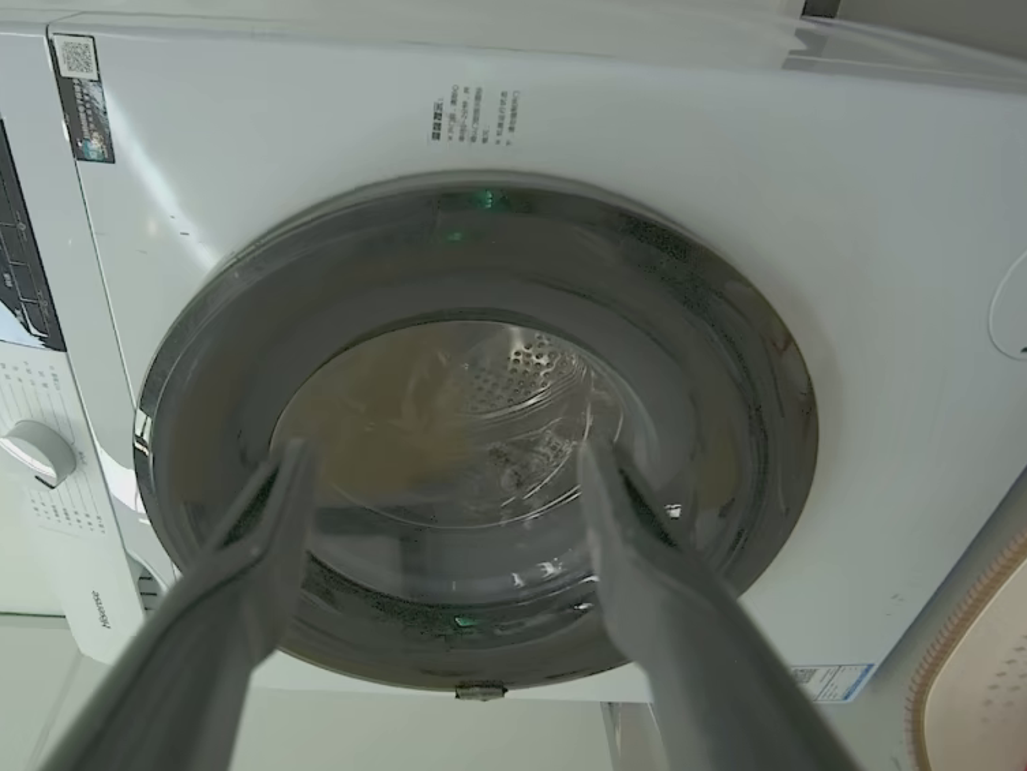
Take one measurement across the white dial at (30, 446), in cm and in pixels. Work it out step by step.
True size ≈ 5.3 cm
Endpoints: (12, 428), (64, 479)
Size in pixels = √((64 − 12)² + (479 − 428)²) = 73 px
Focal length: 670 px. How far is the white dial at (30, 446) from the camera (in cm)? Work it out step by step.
Depth = focal length × true size ÷ size in pixels = 670 × 5.3 ÷ 73 = 48.6 cm
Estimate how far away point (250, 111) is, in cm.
36.8
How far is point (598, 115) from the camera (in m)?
0.367
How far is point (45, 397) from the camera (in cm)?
50.5
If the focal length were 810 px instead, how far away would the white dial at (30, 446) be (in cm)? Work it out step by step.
Depth = focal length × true size ÷ size in pixels = 810 × 5.3 ÷ 73 = 58.8 cm
